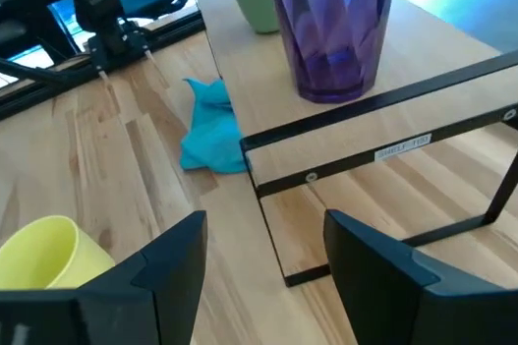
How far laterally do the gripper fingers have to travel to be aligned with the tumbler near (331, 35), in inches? right by 1.8 inches
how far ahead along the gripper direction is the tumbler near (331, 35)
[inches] about 4.4 inches
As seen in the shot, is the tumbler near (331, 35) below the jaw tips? no
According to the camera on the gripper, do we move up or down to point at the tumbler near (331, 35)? up
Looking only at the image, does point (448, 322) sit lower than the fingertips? yes
